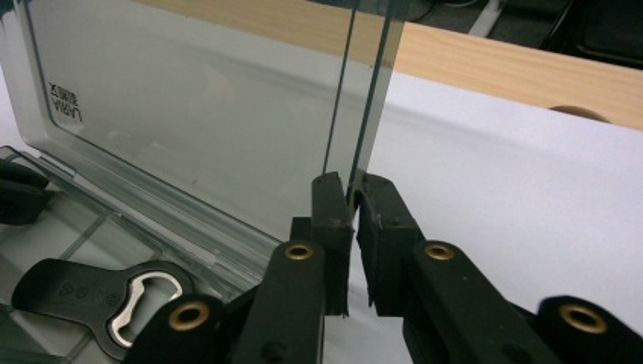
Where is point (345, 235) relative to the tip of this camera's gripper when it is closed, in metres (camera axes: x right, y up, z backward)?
(-0.003, -0.004, 0.034)

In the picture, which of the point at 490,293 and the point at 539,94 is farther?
the point at 539,94

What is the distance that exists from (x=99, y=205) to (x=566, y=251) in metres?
0.256

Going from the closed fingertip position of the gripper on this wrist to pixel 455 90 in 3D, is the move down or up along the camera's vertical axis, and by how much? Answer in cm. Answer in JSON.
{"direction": "up", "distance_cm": 7.2}

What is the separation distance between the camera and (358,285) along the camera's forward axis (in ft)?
0.522

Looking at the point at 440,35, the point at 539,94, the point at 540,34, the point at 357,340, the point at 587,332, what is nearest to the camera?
the point at 587,332

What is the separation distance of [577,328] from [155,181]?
18.3cm

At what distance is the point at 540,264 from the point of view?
6.18 inches

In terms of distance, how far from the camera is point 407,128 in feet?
0.700

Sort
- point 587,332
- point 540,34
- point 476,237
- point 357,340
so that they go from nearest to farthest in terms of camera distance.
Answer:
point 587,332
point 357,340
point 476,237
point 540,34

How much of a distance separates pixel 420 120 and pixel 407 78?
44 millimetres

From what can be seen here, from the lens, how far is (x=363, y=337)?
146 mm

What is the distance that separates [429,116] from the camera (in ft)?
0.712

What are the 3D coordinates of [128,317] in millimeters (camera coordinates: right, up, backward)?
(-90, -63, -152)

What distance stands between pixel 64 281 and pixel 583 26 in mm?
850

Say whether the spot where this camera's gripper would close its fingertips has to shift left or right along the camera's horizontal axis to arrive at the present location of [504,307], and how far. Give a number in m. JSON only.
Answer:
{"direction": "right", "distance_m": 0.022}

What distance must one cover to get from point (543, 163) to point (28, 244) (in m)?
0.301

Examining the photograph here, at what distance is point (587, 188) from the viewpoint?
17.6 centimetres

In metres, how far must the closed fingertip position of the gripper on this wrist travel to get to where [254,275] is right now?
0.071

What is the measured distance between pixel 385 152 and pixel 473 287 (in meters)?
0.149

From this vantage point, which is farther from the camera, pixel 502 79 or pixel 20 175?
pixel 502 79

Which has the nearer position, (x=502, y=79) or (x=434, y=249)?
(x=434, y=249)

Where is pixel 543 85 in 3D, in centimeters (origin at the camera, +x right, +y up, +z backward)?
(17.4, 7.5, -25.4)

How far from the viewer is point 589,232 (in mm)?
163

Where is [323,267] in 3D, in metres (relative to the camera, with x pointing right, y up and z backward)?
(0.001, -0.018, -0.069)

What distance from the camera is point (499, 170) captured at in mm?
188

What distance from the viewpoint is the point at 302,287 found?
6.2 cm
